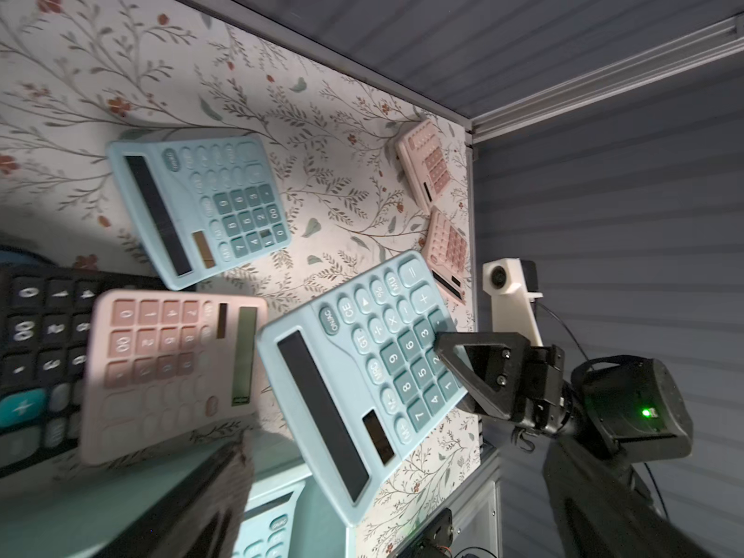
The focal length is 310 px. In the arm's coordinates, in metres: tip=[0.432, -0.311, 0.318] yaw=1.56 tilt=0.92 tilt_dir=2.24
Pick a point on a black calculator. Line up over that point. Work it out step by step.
Black calculator: pixel (36, 345)
Going straight down, the gripper lands at: (274, 397)
Error right in the image ≈ -0.085 m
Error up in the image ≈ 0.019 m
Image right, in the arm's axes = (cos(yaw), sin(yaw)) = (cos(1.56), sin(1.56)) = (0.011, 1.000)
Image up, in the arm's axes = (-sin(yaw), cos(yaw)) = (-1.000, 0.011)
Move = error right * image right + error up * image up = -0.085 * (0.011, 1.000) + 0.019 * (-1.000, 0.011) = (-0.020, -0.085) m
New position = tip + move = (0.432, -0.311) + (-0.020, -0.085) = (0.412, -0.396) m
Length of the move = sqrt((-0.020)^2 + (-0.085)^2) = 0.087 m
Lined up before the move (within 0.02 m)? 0.087 >= 0.02, so no
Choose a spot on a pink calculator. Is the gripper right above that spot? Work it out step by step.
Pink calculator: pixel (176, 370)
Going straight down, the gripper lands at: (274, 397)
Error right in the image ≈ -0.006 m
Error up in the image ≈ -0.013 m (as if seen from straight overhead; perspective puts the point's pixel above the landing spot)
Image right, in the arm's axes = (cos(yaw), sin(yaw)) = (cos(1.56), sin(1.56)) = (0.011, 1.000)
Image up, in the arm's axes = (-sin(yaw), cos(yaw)) = (-1.000, 0.011)
Move = error right * image right + error up * image up = -0.006 * (0.011, 1.000) + (-0.013) * (-1.000, 0.011) = (0.013, -0.006) m
New position = tip + move = (0.432, -0.311) + (0.013, -0.006) = (0.445, -0.317) m
Length of the move = sqrt(0.013^2 + (-0.006)^2) = 0.014 m
Lined up (within 0.02 m)? 0.014 < 0.02, so yes
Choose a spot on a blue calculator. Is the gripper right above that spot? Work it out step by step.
Blue calculator: pixel (201, 196)
Going straight down, the gripper lands at: (274, 397)
Error right in the image ≈ 0.013 m (as if seen from straight overhead; perspective puts the point's pixel left of the landing spot)
Error up in the image ≈ 0.137 m
Image right, in the arm's axes = (cos(yaw), sin(yaw)) = (cos(1.56), sin(1.56)) = (0.011, 1.000)
Image up, in the arm's axes = (-sin(yaw), cos(yaw)) = (-1.000, 0.011)
Move = error right * image right + error up * image up = 0.013 * (0.011, 1.000) + 0.137 * (-1.000, 0.011) = (-0.137, 0.015) m
New position = tip + move = (0.432, -0.311) + (-0.137, 0.015) = (0.295, -0.296) m
Length of the move = sqrt((-0.137)^2 + 0.015^2) = 0.138 m
Lined up (within 0.02 m)? 0.138 >= 0.02, so no
